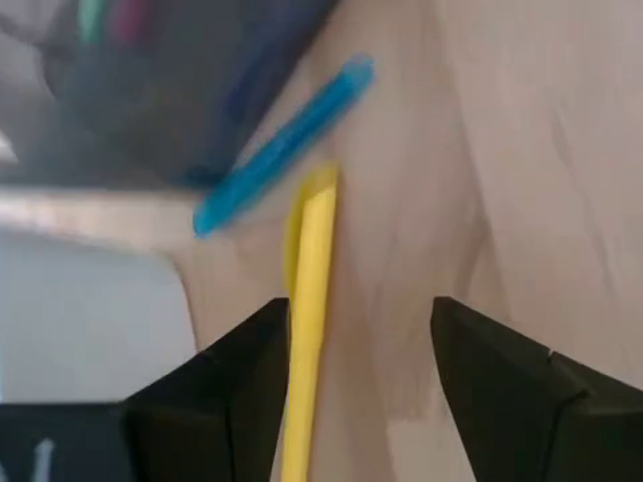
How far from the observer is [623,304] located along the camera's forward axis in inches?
5.02

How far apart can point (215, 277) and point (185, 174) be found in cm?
4.1

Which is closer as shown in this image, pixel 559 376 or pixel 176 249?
pixel 559 376

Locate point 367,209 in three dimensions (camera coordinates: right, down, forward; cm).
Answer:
(1.6, -1.1, 15.4)

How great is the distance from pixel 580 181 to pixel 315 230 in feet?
0.28

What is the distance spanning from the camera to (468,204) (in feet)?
0.47

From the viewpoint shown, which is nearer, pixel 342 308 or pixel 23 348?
pixel 23 348

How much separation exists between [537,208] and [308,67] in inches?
3.78

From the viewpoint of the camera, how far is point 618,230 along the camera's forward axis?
129 millimetres

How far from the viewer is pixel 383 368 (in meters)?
0.15

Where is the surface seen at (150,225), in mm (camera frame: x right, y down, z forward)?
(-72, -6, 183)

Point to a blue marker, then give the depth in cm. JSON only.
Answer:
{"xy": [281, 147], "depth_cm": 15.8}

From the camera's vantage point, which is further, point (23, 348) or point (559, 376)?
point (23, 348)

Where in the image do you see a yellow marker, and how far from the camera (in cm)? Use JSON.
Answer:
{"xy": [310, 308], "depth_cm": 15.0}

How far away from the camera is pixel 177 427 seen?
1.69 inches

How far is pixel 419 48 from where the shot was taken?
5.97 inches

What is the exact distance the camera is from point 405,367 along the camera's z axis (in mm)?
147

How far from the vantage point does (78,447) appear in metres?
0.04

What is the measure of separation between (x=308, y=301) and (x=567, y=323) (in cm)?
8.2
